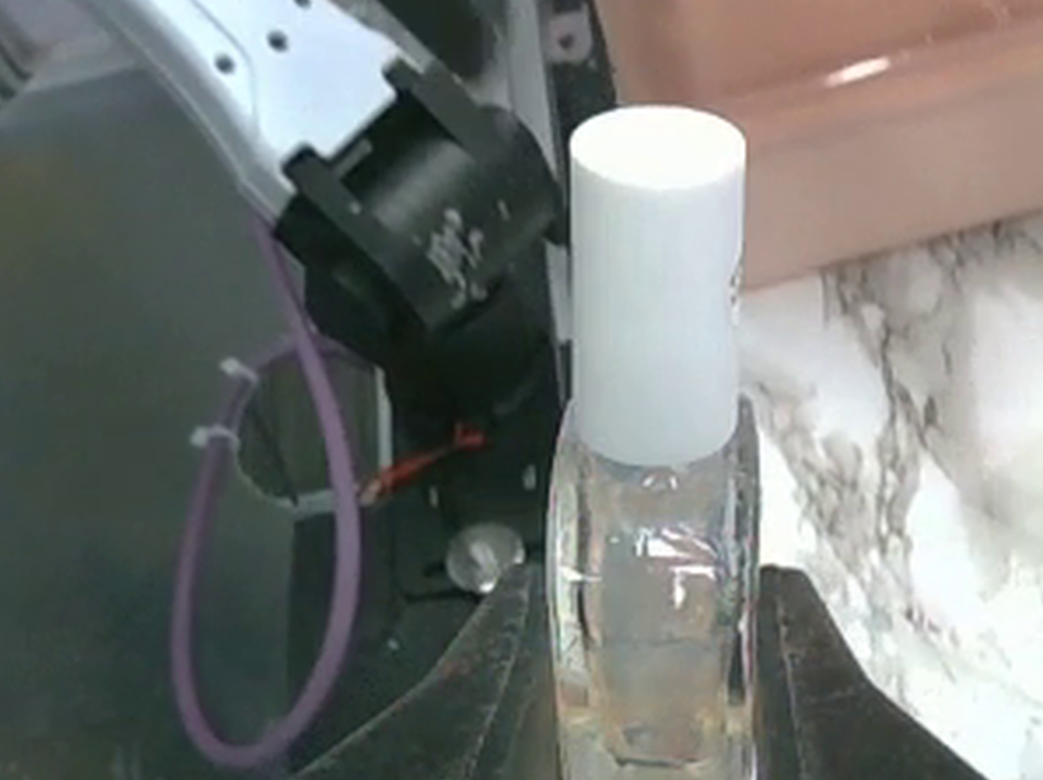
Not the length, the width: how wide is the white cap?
0.6 in
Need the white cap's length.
1.3 in
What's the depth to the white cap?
4.6 in
